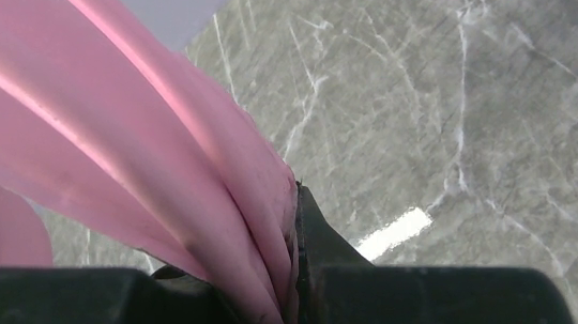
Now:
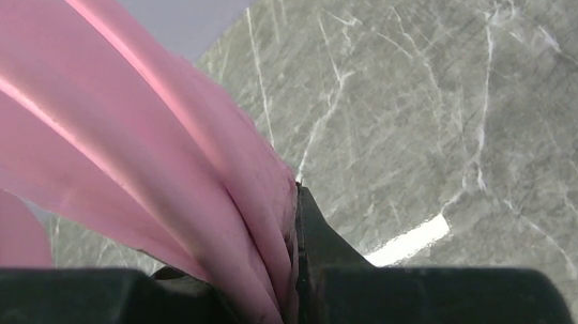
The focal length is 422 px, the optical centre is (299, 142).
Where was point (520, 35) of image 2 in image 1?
[493, 33]
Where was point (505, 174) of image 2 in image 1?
[486, 174]
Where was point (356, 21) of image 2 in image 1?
[328, 25]
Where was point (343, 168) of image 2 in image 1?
[322, 175]
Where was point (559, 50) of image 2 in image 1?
[532, 47]
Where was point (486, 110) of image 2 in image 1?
[464, 110]
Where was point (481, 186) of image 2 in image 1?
[463, 187]
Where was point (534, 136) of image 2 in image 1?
[513, 134]
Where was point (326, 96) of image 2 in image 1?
[301, 103]
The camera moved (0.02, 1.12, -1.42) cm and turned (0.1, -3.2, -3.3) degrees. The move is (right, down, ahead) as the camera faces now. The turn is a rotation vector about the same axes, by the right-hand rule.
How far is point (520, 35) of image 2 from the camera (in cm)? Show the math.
Match in image 1: (493, 33)
Lens distortion: small
With the camera's turn undone = (493, 33) rotated by (-0.1, 3.2, 3.3) degrees = (528, 43)
Parallax in x = 528 − 520 = 8 px, too small to triangulate
Estimated depth ≈ 40.0 cm
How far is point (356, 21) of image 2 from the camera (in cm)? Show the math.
Match in image 1: (328, 25)
Lens distortion: small
With the camera's turn undone = (328, 25) rotated by (-0.1, 3.2, 3.3) degrees = (358, 28)
Parallax in y = 28 − 21 = 7 px, too small to triangulate
Estimated depth ≈ 50.9 cm
